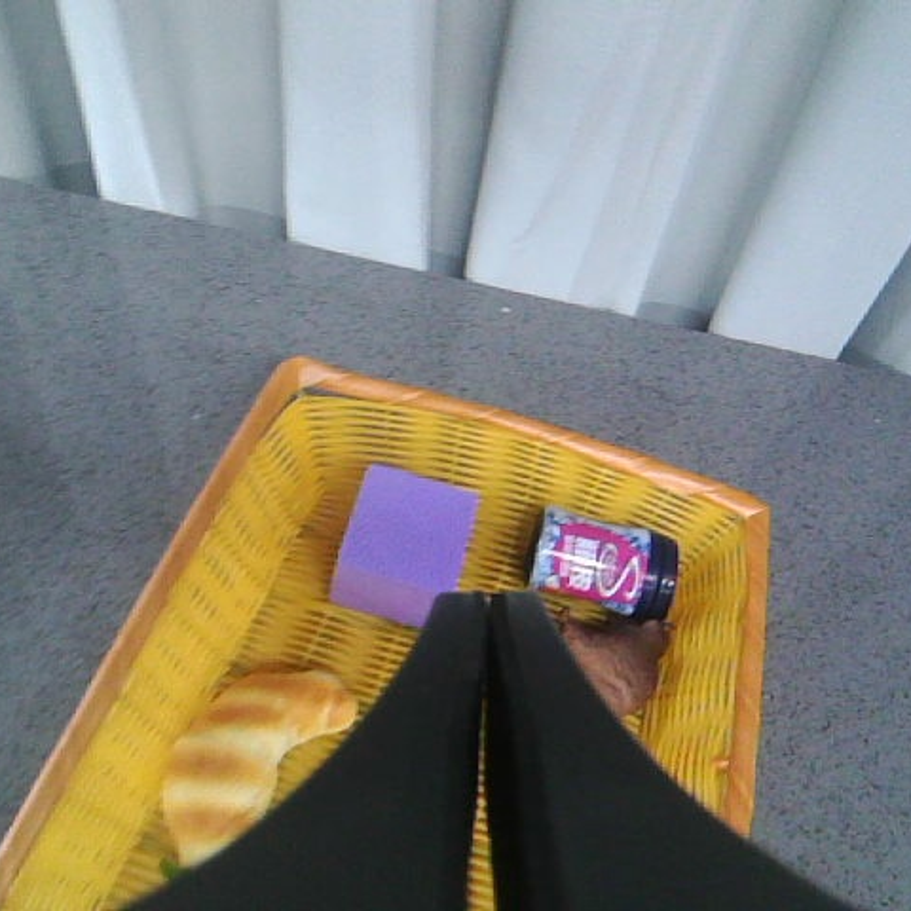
Looking at the picture, what's the actual width of the jar near (621, 568)?
Answer: Around 4.3cm
teleop here, will the purple block near (410, 520) fit between the pads at 10cm open?
Answer: Yep
Looking at this picture, how long is the jar near (621, 568)?
Answer: Around 7.7cm
Estimate how far from the lens the purple block near (410, 520) is.
Answer: Around 47.3cm
